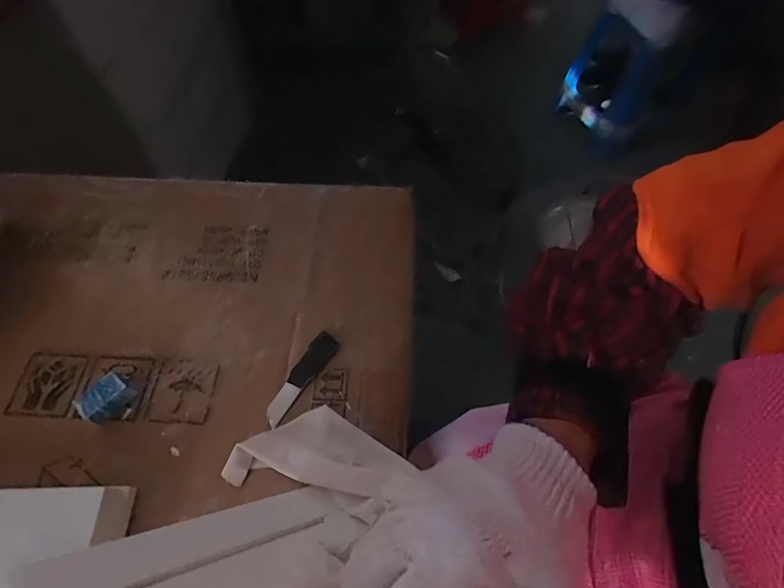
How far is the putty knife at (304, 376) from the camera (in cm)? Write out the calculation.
Opposite edges: (332, 336), (267, 418)
Actual size across the view ~ 10.6 cm
Size in pixels = sqrt((332 - 267)**2 + (418 - 336)**2) = 105 px
Focal length ~ 430 px
Distance from the camera = focal length * actual size / size in pixels = 430 * 10.6 / 105 = 43.4 cm
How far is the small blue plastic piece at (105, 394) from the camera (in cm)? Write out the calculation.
Opposite edges: (82, 419), (128, 381)
Actual size across the view ~ 5.6 cm
Size in pixels = sqrt((128 - 82)**2 + (419 - 381)**2) = 60 px
Distance from the camera = focal length * actual size / size in pixels = 430 * 5.6 / 60 = 40.1 cm
